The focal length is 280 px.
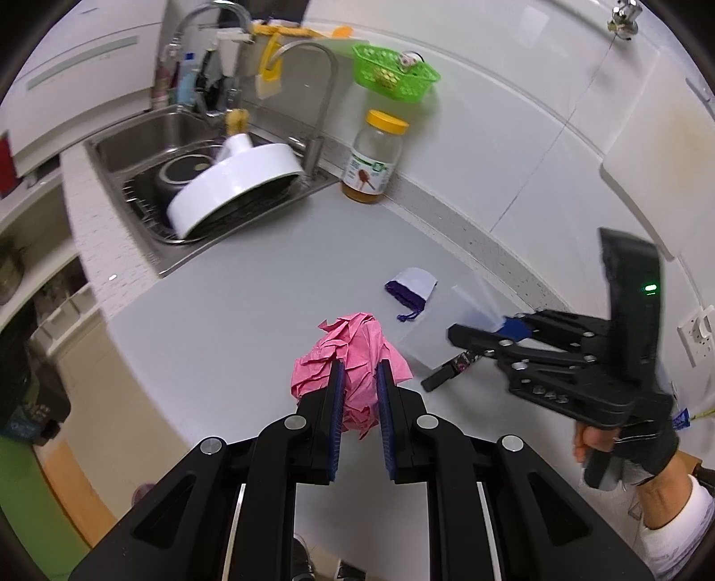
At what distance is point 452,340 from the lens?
0.202m

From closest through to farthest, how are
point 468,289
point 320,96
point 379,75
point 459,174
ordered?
1. point 468,289
2. point 379,75
3. point 459,174
4. point 320,96

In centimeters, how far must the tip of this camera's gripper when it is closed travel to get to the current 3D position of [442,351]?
14.0

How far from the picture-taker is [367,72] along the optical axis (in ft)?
1.084

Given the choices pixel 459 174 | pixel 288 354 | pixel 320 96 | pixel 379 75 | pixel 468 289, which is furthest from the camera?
pixel 320 96

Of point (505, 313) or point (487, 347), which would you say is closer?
point (487, 347)

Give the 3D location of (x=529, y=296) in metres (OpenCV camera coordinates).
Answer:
(0.349, -0.012, 0.492)

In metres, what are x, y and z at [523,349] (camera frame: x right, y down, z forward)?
(0.106, 0.031, 0.154)

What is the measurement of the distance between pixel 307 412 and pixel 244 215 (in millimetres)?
385

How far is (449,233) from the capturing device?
524 mm

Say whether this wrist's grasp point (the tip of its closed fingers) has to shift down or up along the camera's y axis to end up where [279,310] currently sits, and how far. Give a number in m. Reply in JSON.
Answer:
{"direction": "up", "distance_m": 0.025}

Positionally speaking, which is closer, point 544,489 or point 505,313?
point 544,489

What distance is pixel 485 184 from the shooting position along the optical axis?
434 millimetres

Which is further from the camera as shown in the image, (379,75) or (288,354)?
(379,75)

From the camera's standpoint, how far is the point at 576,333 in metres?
0.164

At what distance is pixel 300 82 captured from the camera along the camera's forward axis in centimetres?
48.3

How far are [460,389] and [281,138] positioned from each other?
0.688 m

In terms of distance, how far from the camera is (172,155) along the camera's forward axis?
1.472ft

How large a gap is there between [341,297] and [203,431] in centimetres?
23.4

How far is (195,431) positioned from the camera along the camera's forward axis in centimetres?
20.7

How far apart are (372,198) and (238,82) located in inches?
17.25

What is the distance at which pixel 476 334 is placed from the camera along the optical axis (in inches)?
7.35

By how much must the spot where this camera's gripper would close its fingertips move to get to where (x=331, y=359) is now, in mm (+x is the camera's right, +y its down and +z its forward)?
(-13, -8, -6)

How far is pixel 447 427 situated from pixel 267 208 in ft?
1.405

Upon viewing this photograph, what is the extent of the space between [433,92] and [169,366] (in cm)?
57.4

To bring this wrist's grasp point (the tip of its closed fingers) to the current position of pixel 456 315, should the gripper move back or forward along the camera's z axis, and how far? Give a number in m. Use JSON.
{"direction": "forward", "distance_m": 0.080}

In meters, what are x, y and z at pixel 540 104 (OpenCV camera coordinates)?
(0.294, -0.324, 0.287)
